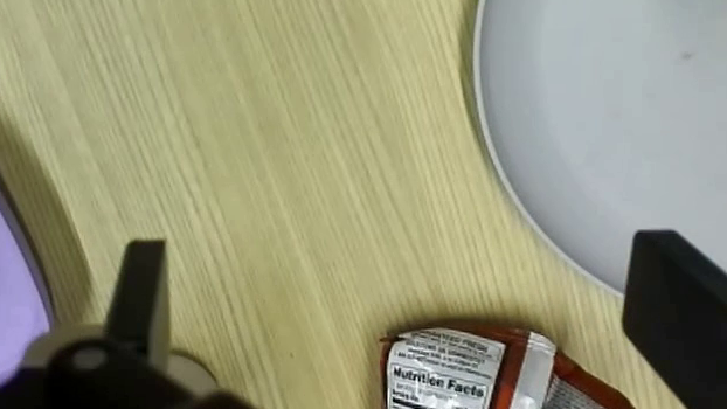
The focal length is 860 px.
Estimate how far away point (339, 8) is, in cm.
38.5
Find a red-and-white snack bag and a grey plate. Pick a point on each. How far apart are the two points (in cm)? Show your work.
Red-and-white snack bag: pixel (492, 394), depth ~ 38.4 cm
Grey plate: pixel (726, 52), depth ~ 36.3 cm
Gap in the image plane ~ 17.6 cm
Depth gap = 38.4 - 36.3 = 2.1 cm
Total distance = sqrt(gap in the image plane**2 + depth gap**2) = sqrt(17.6**2 + 2.1**2) = 17.7 cm
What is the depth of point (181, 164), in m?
0.422
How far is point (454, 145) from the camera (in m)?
0.396
